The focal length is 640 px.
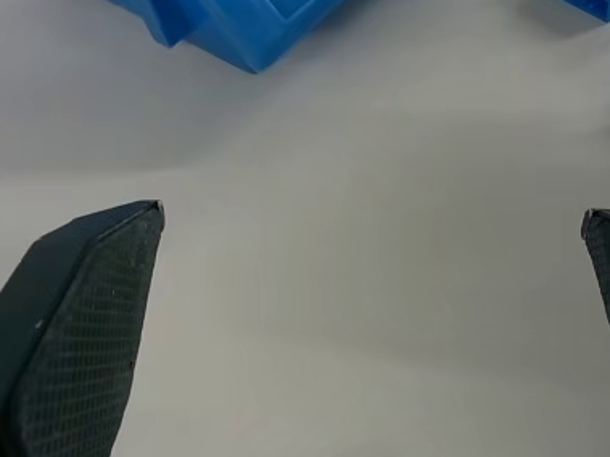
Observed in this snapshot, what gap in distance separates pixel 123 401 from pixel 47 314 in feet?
0.080

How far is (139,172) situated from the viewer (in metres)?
0.206

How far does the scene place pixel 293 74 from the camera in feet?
0.712

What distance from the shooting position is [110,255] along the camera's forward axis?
8.0cm

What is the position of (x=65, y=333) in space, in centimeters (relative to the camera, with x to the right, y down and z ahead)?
(-2.5, 1.1, 6.8)

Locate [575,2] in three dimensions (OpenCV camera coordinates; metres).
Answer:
(0.091, -0.076, 0.204)

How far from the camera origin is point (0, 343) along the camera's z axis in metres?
0.064

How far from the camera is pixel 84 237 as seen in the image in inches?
3.08

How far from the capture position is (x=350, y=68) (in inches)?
8.27

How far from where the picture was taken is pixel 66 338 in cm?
6.8

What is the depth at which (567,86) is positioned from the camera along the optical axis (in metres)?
0.183

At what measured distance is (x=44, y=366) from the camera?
0.209ft

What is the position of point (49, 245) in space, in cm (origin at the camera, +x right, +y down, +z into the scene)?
(-3.0, 0.2, 7.7)

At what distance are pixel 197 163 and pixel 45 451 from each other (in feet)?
0.474
